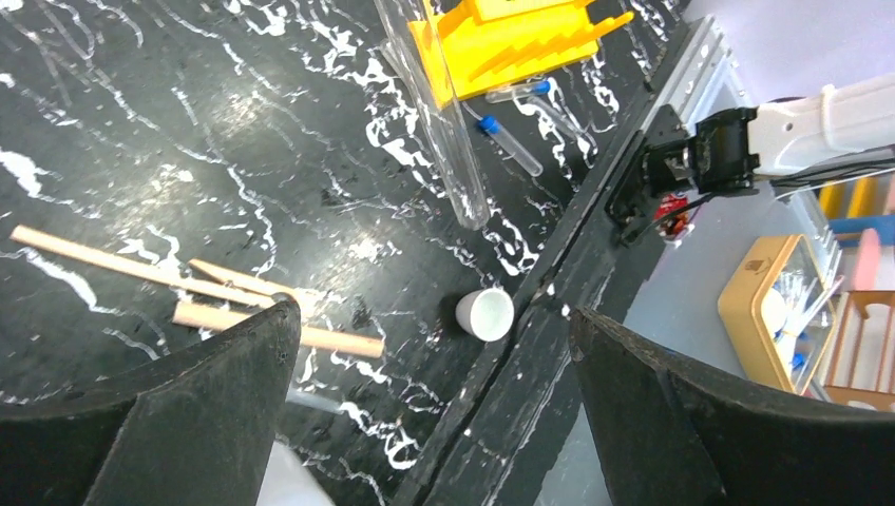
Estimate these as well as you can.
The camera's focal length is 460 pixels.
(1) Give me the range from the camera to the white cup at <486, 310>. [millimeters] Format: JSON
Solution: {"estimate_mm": 391}
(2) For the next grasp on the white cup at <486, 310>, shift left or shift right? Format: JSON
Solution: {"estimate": "right"}
